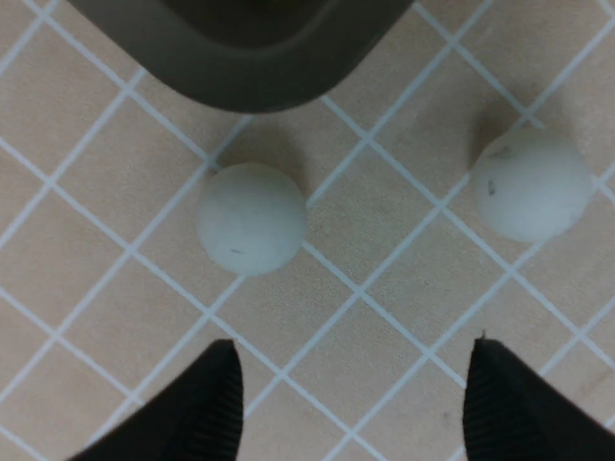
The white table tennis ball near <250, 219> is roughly 0.04 metres across.
